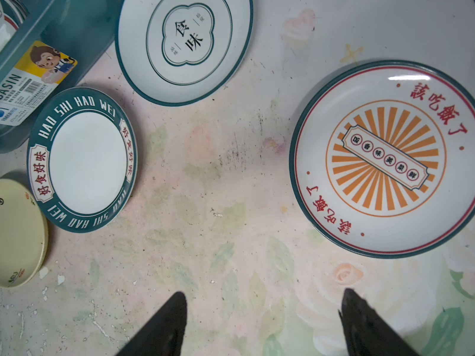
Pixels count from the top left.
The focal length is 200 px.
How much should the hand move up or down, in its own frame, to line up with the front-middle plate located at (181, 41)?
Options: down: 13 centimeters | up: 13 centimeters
up: 13 centimeters
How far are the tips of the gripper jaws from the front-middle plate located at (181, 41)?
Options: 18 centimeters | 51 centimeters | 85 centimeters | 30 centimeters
30 centimeters
